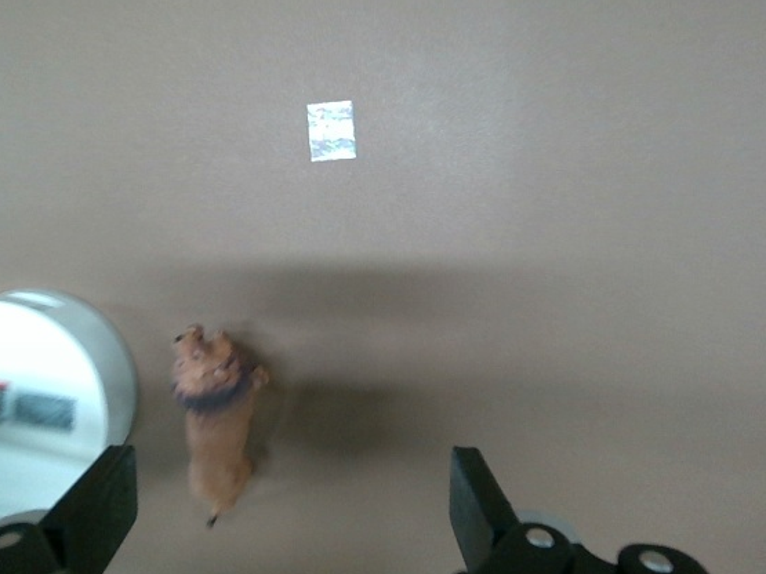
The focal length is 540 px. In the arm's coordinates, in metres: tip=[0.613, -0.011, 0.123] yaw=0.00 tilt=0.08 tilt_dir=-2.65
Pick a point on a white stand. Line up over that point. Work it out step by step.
White stand: at (7, 422)
Where the gripper would land: (327, 340)
Offset right in the image ~ -0.169 m
Offset up in the image ~ -0.036 m
Image right, in the arm's axes = (cos(yaw), sin(yaw)) = (cos(0.00), sin(0.00)) = (1.000, 0.000)
Image up, in the arm's axes = (-sin(yaw), cos(yaw)) = (0.000, 1.000)
Move = offset right * image right + offset up * image up = -0.169 * (1.000, 0.000) + (-0.036) * (0.000, 1.000) = (-0.169, -0.036) m
Target = tip + move = (0.613, -0.011) + (-0.169, -0.036) = (0.444, -0.047) m
Distance to move = sqrt((-0.169)**2 + (-0.036)**2) = 0.173 m
Already lined up (within 0.02 m)? 0.173 >= 0.02, so no
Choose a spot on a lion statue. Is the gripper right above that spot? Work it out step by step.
Lion statue: at (214, 420)
Where the gripper would land: (327, 340)
Offset right in the image ~ -0.047 m
Offset up in the image ~ -0.019 m
Image right, in the arm's axes = (cos(yaw), sin(yaw)) = (cos(0.00), sin(0.00)) = (1.000, 0.000)
Image up, in the arm's axes = (-sin(yaw), cos(yaw)) = (0.000, 1.000)
Move = offset right * image right + offset up * image up = -0.047 * (1.000, 0.000) + (-0.019) * (0.000, 1.000) = (-0.047, -0.019) m
Target = tip + move = (0.613, -0.011) + (-0.047, -0.019) = (0.566, -0.030) m
Distance to move = sqrt((-0.047)**2 + (-0.019)**2) = 0.051 m
Lined up (within 0.02 m)? 0.051 >= 0.02, so no
